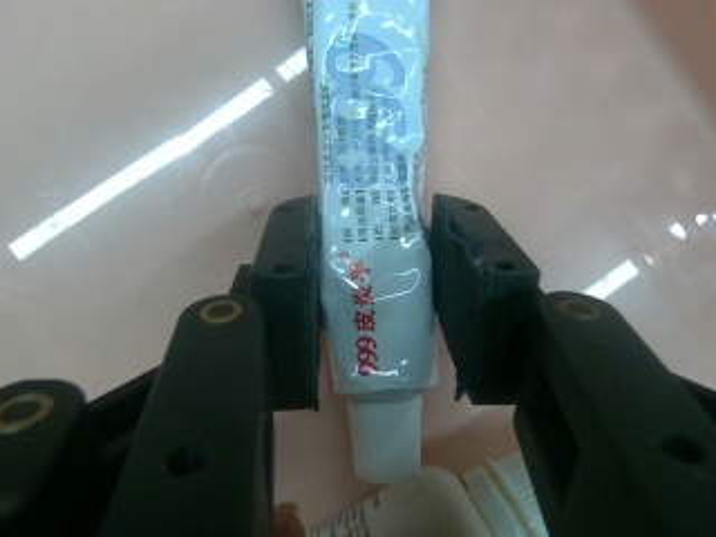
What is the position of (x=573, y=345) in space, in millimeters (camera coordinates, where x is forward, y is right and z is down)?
(68, 30, 11)

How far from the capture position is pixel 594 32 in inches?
4.37

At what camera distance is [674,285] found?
0.372ft

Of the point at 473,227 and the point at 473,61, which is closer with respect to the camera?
the point at 473,227

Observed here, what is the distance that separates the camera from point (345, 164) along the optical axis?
9.4 centimetres

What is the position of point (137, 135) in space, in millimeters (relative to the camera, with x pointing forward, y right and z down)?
(110, -51, -31)

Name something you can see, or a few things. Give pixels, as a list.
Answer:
- white cap (522, 491)

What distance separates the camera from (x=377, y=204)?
0.095 metres

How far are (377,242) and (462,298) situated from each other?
2.0 centimetres

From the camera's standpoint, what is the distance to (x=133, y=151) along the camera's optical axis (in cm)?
11.0

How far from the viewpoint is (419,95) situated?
0.094 metres

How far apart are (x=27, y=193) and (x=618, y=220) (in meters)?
0.136

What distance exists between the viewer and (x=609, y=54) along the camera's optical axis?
111 mm

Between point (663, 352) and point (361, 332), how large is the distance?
0.073 metres

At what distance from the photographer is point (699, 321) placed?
0.114m

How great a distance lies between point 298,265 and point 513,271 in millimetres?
34
